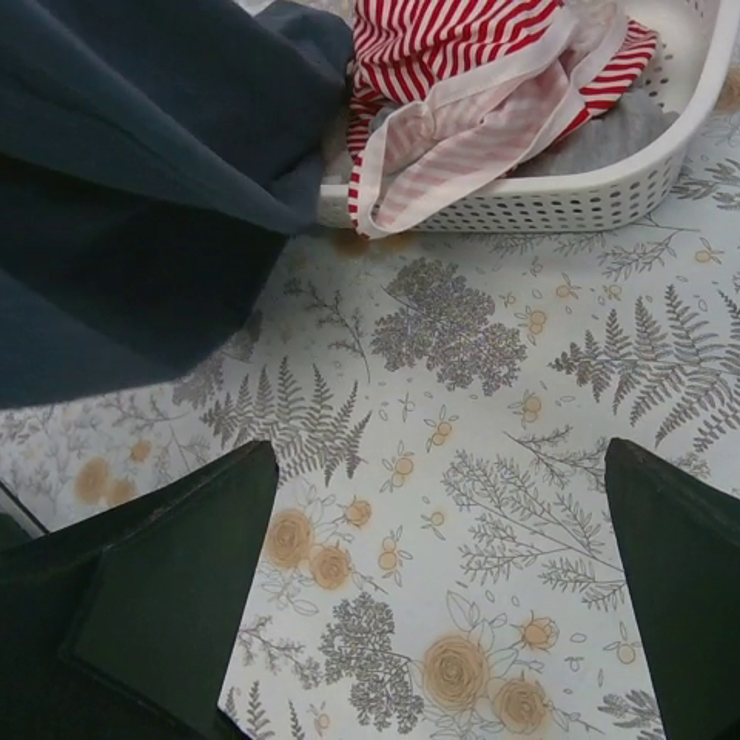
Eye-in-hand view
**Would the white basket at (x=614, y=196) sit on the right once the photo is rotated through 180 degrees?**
no

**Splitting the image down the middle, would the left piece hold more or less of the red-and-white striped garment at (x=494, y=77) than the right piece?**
less

